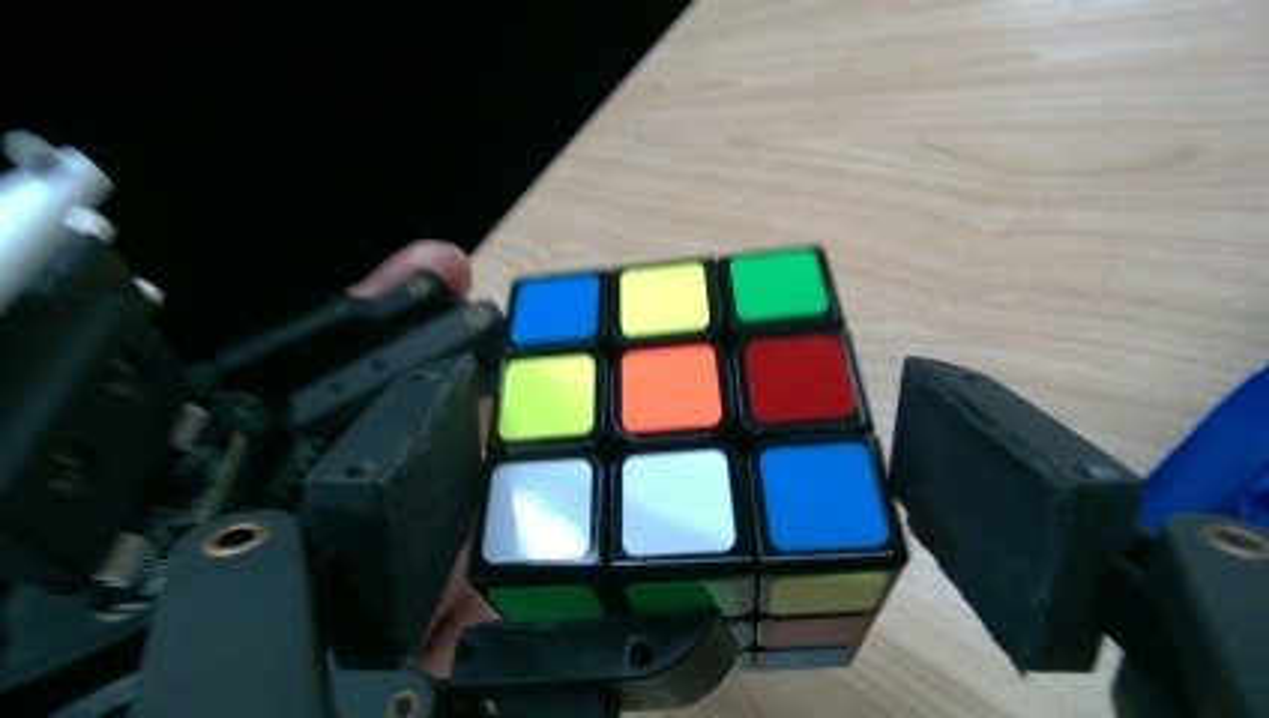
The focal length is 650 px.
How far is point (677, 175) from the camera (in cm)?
39.0
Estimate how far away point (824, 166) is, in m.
0.32
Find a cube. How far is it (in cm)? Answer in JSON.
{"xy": [680, 429], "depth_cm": 10.2}
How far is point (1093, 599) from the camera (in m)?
0.07
